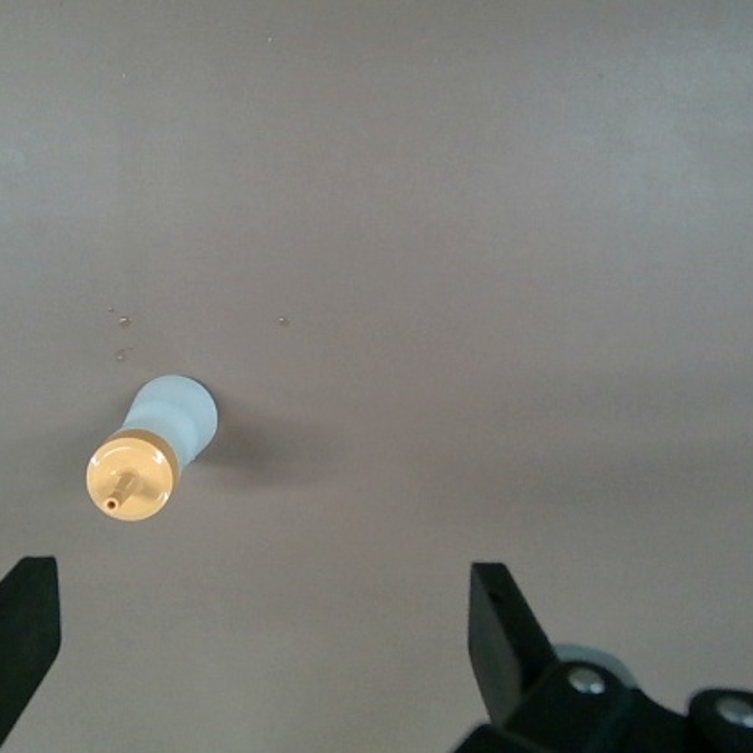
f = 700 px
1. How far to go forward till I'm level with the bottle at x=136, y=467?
25.5 cm
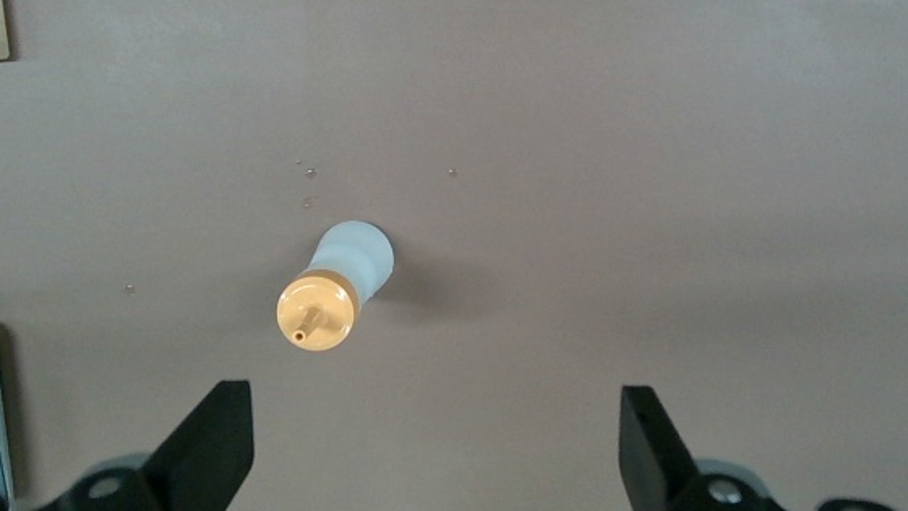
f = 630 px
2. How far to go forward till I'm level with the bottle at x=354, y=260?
32.2 cm
